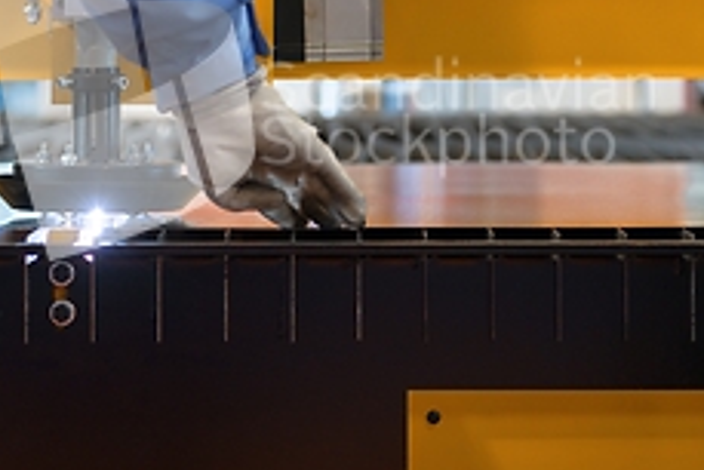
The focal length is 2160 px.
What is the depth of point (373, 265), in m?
1.893
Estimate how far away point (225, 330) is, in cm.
189.6
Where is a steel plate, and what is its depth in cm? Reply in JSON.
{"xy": [570, 201], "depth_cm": 221.6}
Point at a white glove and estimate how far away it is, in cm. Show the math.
Location: (265, 158)
Opposite edges: (179, 109), (361, 222)
Size in the image = sqrt((361 - 179)^2 + (222 - 109)^2) = 214 px
Real size ≈ 19.0 cm
Distance from the camera = focal length * real size / size in the image = 2160 * 19.0 / 214 = 191.8 cm
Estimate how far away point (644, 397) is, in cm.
189.9
